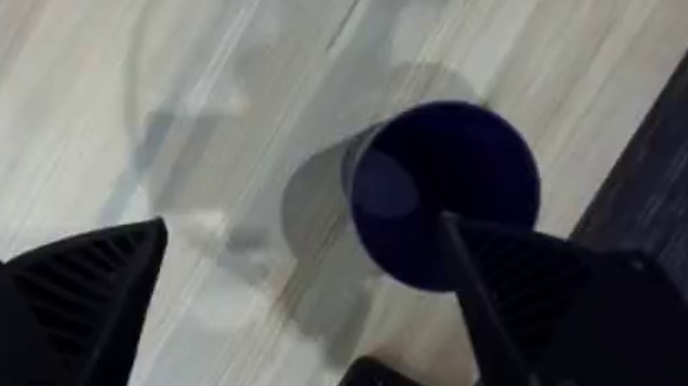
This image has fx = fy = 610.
The table at column 4, row 69 lies at roughly three hundred three millimetres from the camera.
As the crow flies, the surface at column 29, row 108 to the table at column 4, row 69 is twenty-four millimetres.
Measured from the camera, the surface at column 42, row 118 is three hundred nine millimetres away.
The distance between the lens and the surface at column 29, row 108 is three hundred seven millimetres.
Looking through the camera, the surface at column 295, row 175 is about three hundred thirty-four millimetres away.
In this image, the depth of the surface at column 145, row 17 is roughly three hundred eleven millimetres.
